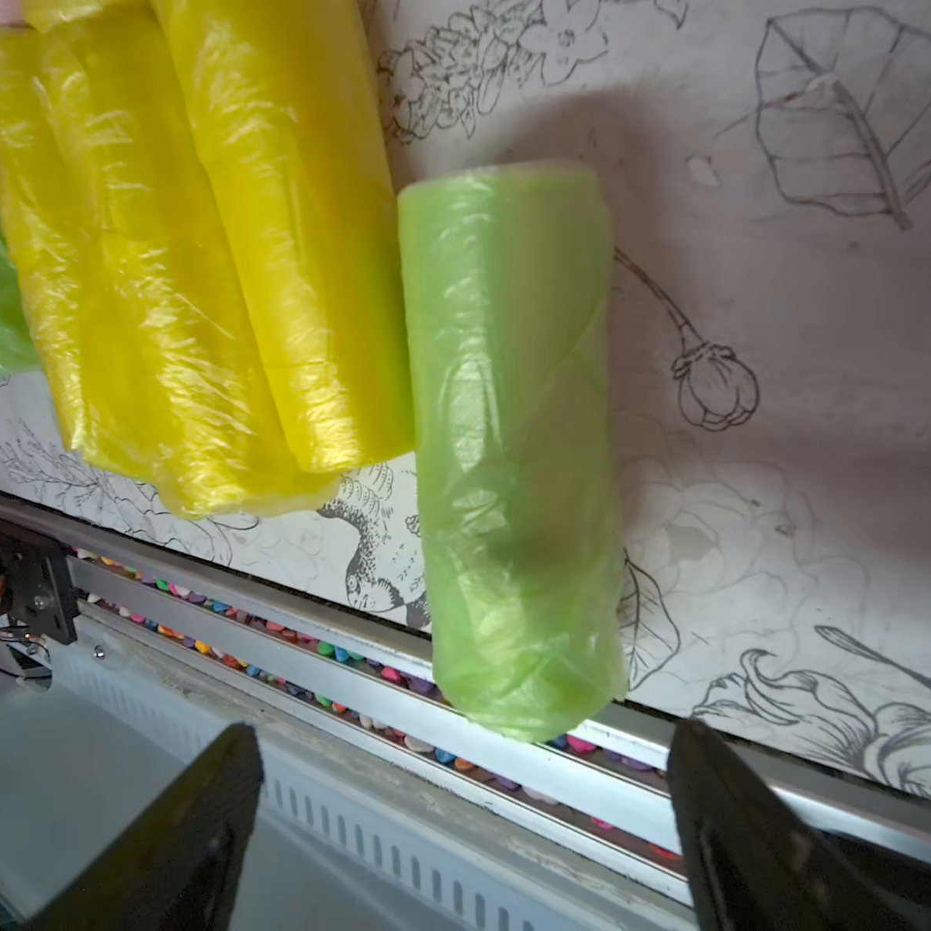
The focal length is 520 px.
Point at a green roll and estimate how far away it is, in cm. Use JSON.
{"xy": [503, 234], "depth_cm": 11.1}
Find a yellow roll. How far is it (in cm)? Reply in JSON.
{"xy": [271, 63], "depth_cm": 13.0}
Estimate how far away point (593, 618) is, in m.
0.130
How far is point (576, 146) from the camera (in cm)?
13.8
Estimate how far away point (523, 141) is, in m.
0.145
